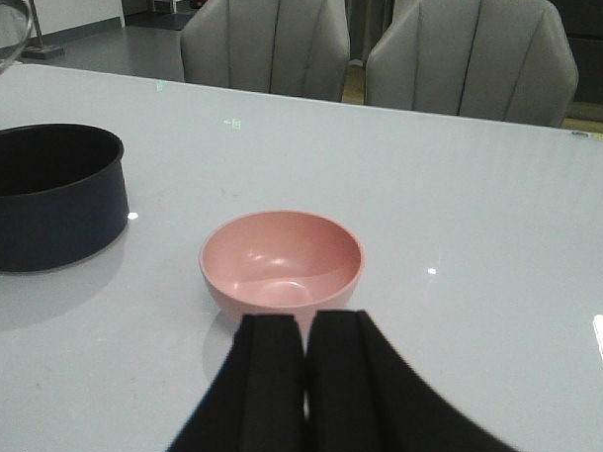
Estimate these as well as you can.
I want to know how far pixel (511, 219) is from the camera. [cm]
57 centimetres

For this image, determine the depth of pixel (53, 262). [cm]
46 centimetres

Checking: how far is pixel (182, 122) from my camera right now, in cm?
80 centimetres

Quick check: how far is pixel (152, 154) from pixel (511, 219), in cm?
48 centimetres

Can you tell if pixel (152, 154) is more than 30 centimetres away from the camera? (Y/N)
Y

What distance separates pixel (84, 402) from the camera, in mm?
341 millimetres

